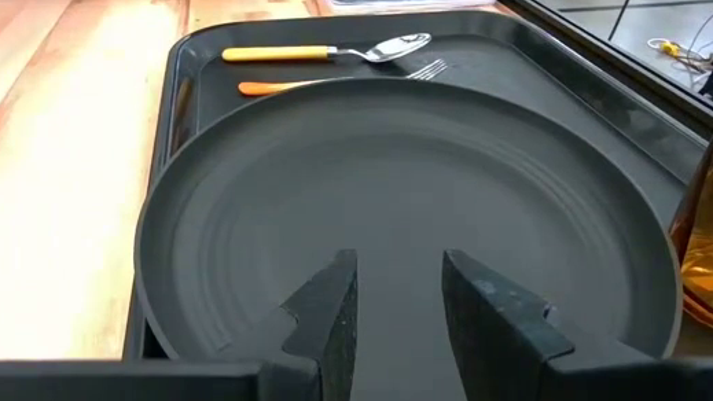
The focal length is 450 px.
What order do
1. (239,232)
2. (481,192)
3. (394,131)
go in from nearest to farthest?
(239,232) < (481,192) < (394,131)

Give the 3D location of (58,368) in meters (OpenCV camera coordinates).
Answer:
(-0.024, 0.013, 0.036)

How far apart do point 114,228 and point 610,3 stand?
13.245 feet

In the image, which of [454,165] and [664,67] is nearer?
[454,165]

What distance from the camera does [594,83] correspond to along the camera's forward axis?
386mm

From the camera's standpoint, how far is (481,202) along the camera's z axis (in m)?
0.294

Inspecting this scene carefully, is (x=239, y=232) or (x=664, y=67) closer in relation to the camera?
(x=239, y=232)

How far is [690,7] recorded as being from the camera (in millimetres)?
3381

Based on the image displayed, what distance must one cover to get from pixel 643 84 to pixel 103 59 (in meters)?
0.512

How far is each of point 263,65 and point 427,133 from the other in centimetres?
18.8

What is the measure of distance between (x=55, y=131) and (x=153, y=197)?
15.8 centimetres

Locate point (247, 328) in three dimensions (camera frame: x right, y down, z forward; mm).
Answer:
(-52, 62, 216)

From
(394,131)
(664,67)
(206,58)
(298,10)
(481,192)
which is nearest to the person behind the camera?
(481,192)

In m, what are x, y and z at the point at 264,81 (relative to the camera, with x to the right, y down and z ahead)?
(-0.083, -0.107, 0.400)

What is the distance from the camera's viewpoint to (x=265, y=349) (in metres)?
0.062

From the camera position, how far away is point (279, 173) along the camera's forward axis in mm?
301

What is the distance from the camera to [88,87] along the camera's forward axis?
0.386m

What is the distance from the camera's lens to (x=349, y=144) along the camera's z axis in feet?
1.088

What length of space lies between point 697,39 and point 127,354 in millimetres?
3791

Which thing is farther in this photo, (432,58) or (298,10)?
(298,10)

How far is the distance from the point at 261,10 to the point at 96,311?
0.416m

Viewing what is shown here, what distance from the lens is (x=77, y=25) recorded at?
48.3cm

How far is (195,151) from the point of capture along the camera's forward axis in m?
0.277
